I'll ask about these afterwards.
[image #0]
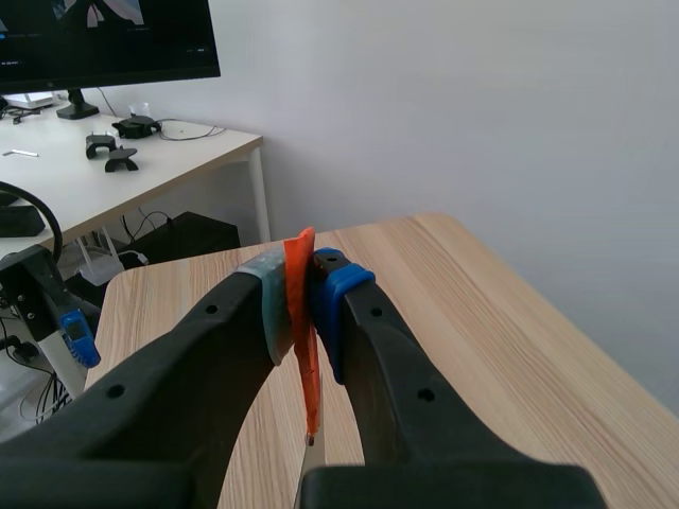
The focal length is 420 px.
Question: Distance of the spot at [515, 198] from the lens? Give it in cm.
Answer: Roughly 90.9 centimeters

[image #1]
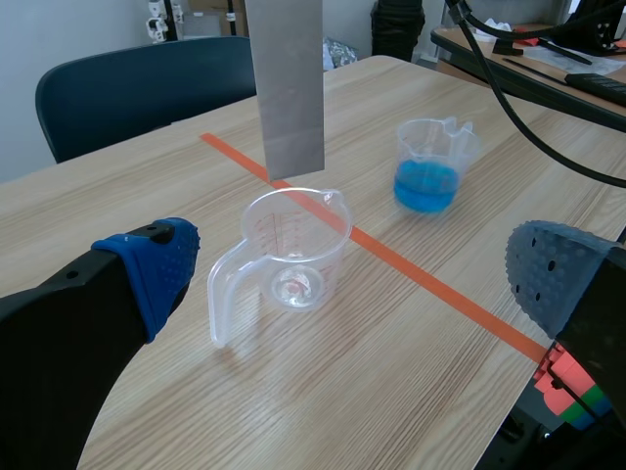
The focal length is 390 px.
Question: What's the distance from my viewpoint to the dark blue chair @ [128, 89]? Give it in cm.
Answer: Roughly 64.9 centimeters

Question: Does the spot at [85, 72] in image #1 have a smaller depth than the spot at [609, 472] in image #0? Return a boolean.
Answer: False

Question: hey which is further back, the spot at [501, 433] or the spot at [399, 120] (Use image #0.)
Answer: The spot at [399, 120]

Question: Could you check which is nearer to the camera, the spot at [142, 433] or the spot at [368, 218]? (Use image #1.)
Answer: The spot at [142, 433]

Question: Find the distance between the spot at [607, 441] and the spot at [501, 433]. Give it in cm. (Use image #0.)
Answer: Roughly 10.7 centimeters

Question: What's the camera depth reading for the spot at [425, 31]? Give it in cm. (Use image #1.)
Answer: Roughly 274.0 centimeters

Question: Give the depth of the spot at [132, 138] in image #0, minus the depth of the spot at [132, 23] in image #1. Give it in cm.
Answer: -66.8 centimeters

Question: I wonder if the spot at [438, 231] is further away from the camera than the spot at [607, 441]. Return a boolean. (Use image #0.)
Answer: True

